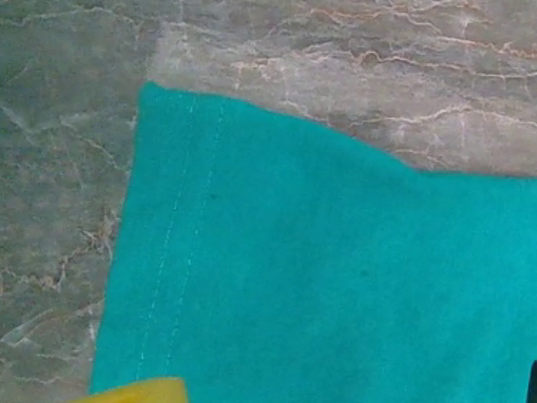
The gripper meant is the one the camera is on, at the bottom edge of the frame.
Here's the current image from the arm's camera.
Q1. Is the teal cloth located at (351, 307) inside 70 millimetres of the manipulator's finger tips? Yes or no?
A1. yes

